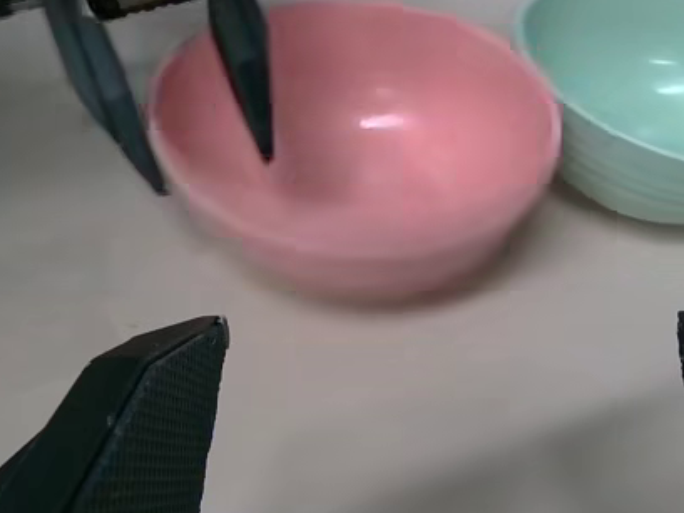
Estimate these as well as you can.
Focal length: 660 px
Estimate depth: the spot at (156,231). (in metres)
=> Approximately 0.240 m.
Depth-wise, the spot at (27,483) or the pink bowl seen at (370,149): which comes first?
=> The spot at (27,483).
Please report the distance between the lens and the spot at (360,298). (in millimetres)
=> Approximately 227 mm.
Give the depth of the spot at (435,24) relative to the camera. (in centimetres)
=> Approximately 25.6 cm.
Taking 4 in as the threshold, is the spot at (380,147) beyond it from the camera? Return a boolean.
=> True
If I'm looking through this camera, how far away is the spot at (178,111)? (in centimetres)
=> Approximately 22.9 cm.
